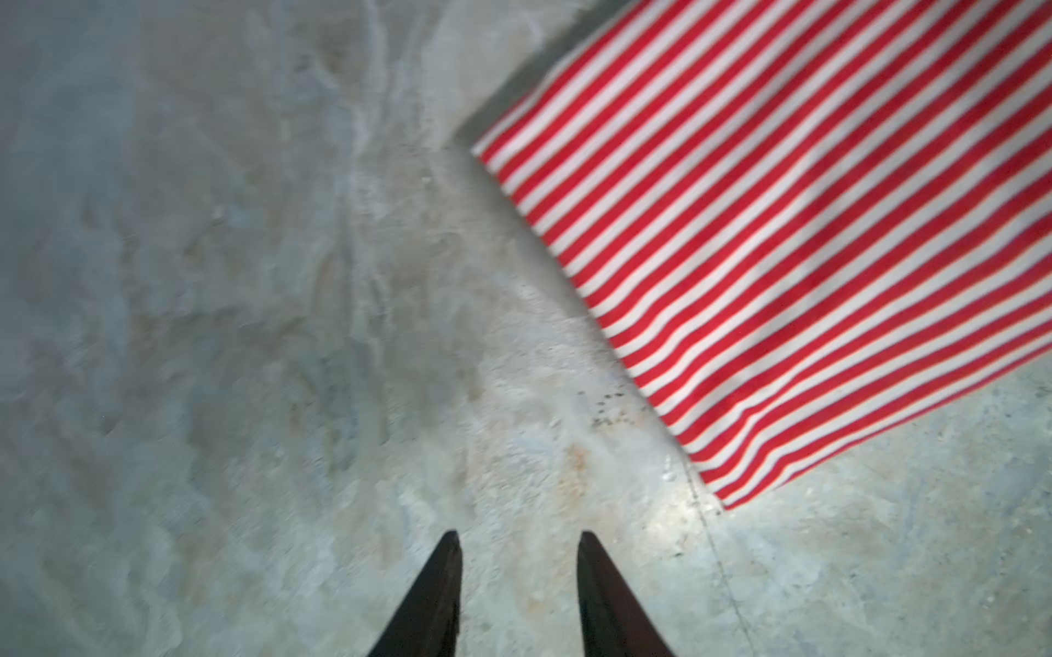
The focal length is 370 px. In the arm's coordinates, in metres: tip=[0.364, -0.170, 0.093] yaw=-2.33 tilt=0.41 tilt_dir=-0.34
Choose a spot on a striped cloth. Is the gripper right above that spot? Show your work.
Striped cloth: pixel (776, 172)
Going straight down, the gripper lands at: (546, 430)
Error right in the image ≈ 0.088 m
Error up in the image ≈ 0.102 m
Image right, in the arm's axes = (cos(yaw), sin(yaw)) = (cos(-2.33), sin(-2.33)) = (-0.688, -0.725)
Image up, in the arm's axes = (-sin(yaw), cos(yaw)) = (0.725, -0.688)
Move = error right × image right + error up × image up = 0.088 × (-0.688, -0.725) + 0.102 × (0.725, -0.688) = (0.013, -0.134) m
Goal = tip + move = (0.364, -0.170) + (0.013, -0.134) = (0.377, -0.304) m
Distance to move = √(0.013² + (-0.134)²) = 0.135 m
Lined up (within 0.02 m)? 0.135 ≥ 0.02, so no
